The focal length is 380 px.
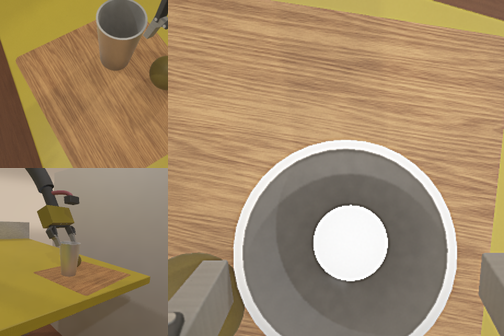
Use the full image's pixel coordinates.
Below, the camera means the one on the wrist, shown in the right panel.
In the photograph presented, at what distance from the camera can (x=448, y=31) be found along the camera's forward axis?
260 mm

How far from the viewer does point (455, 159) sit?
0.800ft

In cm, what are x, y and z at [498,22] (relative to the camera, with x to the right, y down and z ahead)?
(11.3, -10.2, 25.9)

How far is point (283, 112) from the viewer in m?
0.256

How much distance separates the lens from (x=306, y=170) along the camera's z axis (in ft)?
0.476

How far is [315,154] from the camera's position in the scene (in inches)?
5.24

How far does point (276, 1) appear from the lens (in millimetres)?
271

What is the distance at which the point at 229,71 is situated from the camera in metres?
0.263

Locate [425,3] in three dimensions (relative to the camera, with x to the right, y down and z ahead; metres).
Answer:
(0.064, -0.116, 0.265)

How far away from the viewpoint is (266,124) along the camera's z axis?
25.5cm
